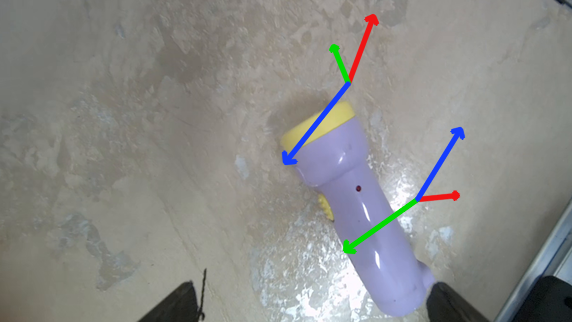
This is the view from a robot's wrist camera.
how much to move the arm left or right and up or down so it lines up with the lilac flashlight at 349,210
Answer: 1.9 centimetres to the right, then 0.7 centimetres up.
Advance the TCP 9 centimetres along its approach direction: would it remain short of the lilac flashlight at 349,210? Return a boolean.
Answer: False
